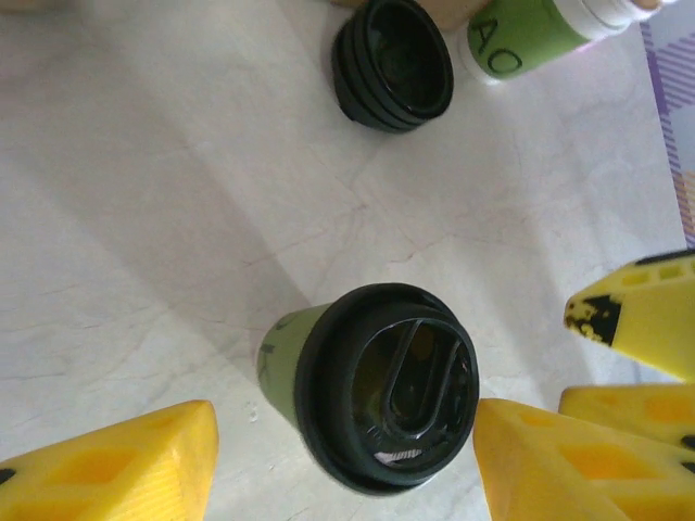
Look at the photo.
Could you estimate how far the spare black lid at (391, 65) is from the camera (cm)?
30.1
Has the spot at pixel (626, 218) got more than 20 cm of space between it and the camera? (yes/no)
yes
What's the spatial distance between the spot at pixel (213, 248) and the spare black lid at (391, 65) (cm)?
17.8
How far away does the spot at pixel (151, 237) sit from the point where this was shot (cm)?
24.3
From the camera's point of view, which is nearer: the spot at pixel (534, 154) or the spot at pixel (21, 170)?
spot at pixel (21, 170)
